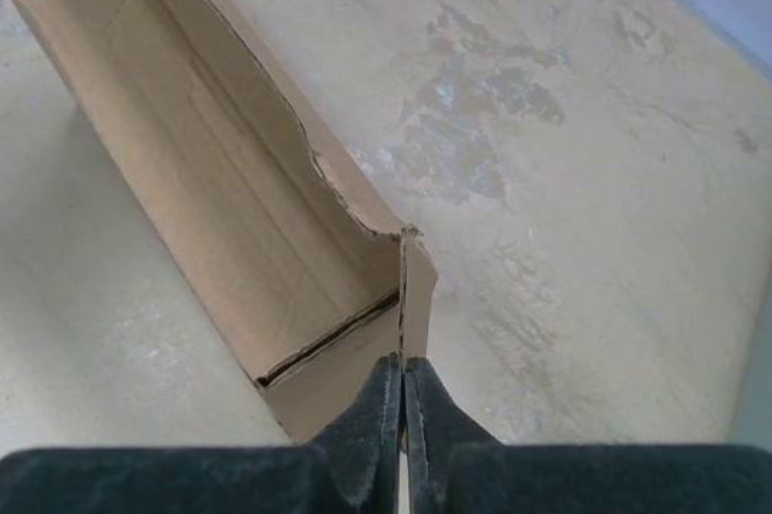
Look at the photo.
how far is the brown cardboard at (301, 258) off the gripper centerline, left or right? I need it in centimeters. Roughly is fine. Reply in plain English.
The side offset from the fingertips to the brown cardboard at (301, 258) works out to 3 cm left.
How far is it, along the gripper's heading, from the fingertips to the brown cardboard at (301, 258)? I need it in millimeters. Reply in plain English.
Projected onto the approach axis, the distance from the fingertips to the brown cardboard at (301, 258) comes to 37 mm.
